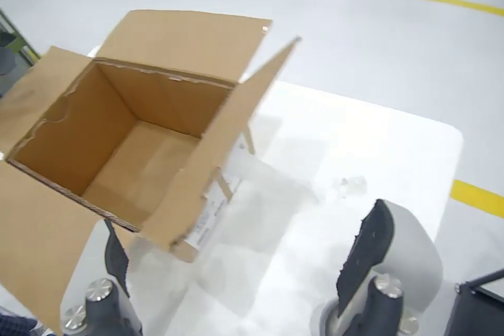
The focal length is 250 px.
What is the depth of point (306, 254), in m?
0.388
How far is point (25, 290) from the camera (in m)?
0.257
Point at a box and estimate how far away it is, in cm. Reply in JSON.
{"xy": [128, 135], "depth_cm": 55.6}
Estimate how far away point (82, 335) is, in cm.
7.6
